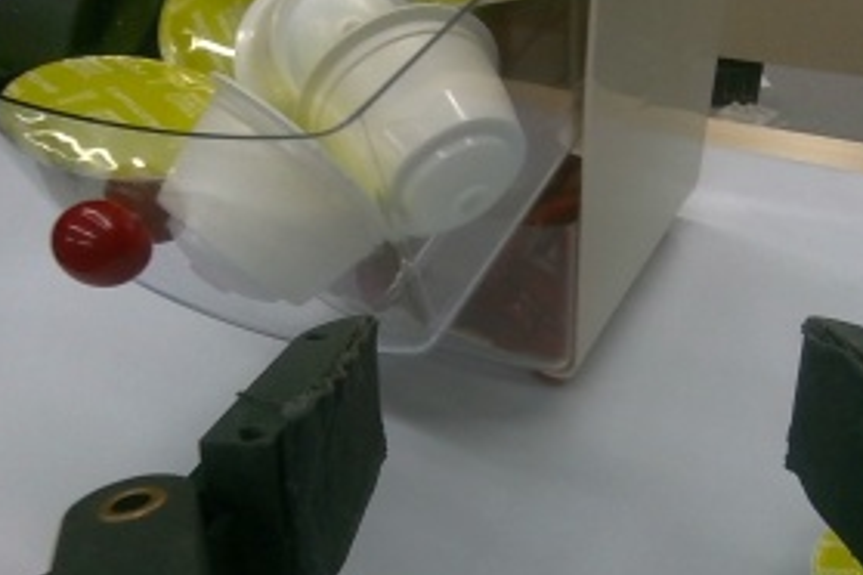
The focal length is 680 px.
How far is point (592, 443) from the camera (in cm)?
23.6
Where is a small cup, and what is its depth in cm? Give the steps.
Location: (428, 149)
Endpoints: (353, 32), (499, 192)
Span in pixels = √((499 - 353)² + (192 - 32)²) = 217 px
True span ≈ 4.6 cm
Distance from the camera = focal length × true span / span in pixels = 680 × 4.6 / 217 = 14.4 cm
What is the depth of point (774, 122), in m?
1.974
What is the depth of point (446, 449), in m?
0.235
